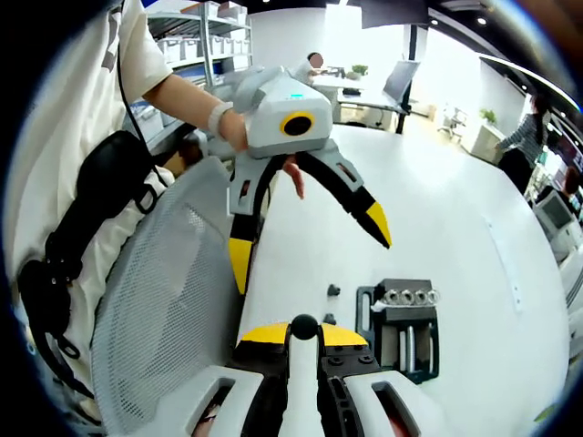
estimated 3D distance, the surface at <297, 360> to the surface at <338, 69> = 358 cm
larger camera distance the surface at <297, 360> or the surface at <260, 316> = The surface at <260, 316>
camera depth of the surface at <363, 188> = 19 cm
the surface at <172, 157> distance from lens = 121 cm
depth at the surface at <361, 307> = 25 cm
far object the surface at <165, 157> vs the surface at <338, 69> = The surface at <338, 69>
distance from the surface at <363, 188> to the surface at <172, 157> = 159 cm
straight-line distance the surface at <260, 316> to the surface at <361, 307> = 14 cm
